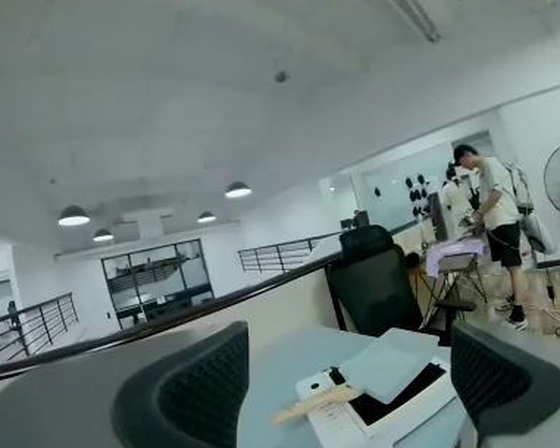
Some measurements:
Query: Tell me how far it is between the point at (296, 53) and the point at (504, 87). Answer in cm. Round it.
Result: 279 cm
Query: How far is the point at (504, 87) from me, looking through this camera? Answer in cm. Round it.
Result: It's about 144 cm away.
Query: How far does the point at (523, 68) lie from the point of view of this shot? Answer in cm. Round it.
Result: Around 118 cm.
Query: Which is the more faraway one, the point at (341, 379) or the point at (296, 53)?
Result: I think the point at (296, 53).
